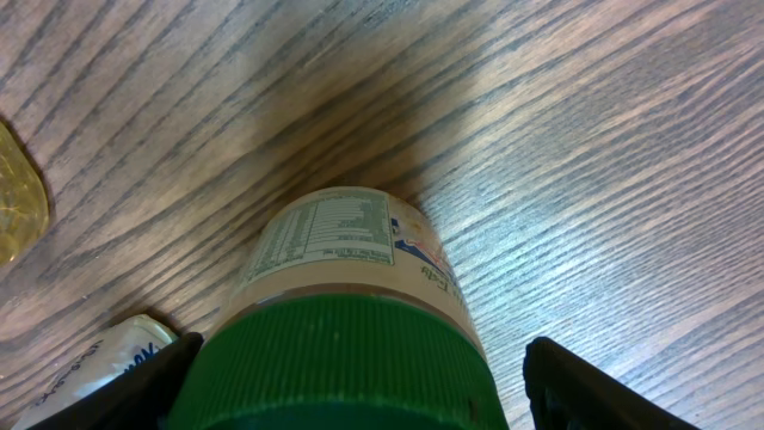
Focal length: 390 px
Is the gap between the fingertips and the green ribbed lid @ (332, 360) smaller than 3 inches? Answer: Yes
